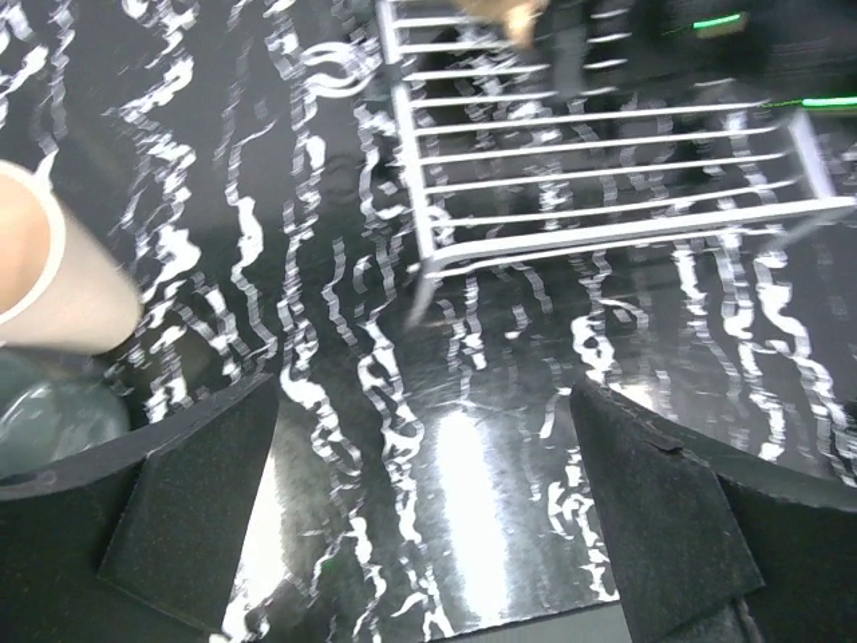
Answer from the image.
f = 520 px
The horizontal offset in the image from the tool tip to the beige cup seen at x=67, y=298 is 184 mm left.
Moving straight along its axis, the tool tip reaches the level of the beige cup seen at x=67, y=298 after 99 mm.
